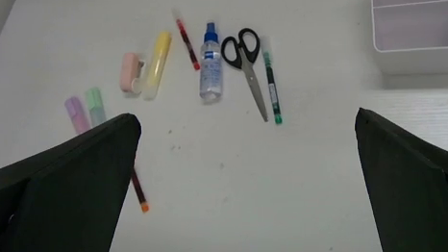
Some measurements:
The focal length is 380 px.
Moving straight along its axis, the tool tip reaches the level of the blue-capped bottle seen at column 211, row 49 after 32.1 centimetres.
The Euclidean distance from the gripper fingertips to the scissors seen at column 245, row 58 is 43.7 centimetres.
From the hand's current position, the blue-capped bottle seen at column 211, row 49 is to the left.
